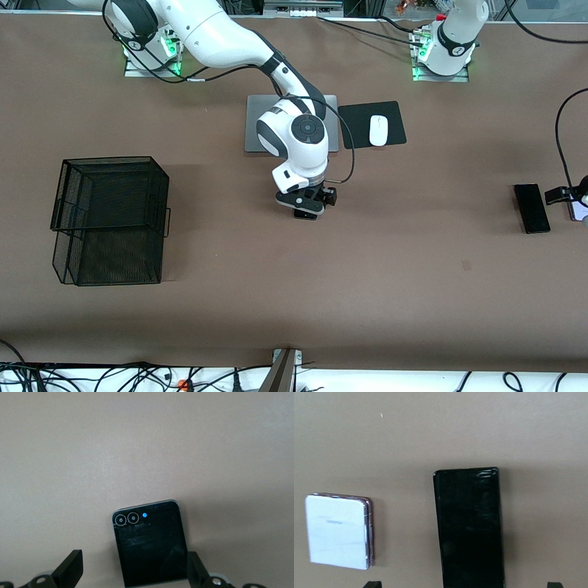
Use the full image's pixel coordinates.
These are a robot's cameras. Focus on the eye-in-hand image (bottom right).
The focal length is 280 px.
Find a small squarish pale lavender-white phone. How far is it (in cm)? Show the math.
Location: (338, 531)
Edge pixels: (307, 531), (373, 531)
Span in the image = 373 - 307 = 66 px
Physical span ≈ 7.9 cm
Depth = focal length × physical span / span in the image = 280 × 7.9 / 66 = 33.5 cm
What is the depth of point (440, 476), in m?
0.296
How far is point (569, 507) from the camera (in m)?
0.300
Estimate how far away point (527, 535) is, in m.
0.312
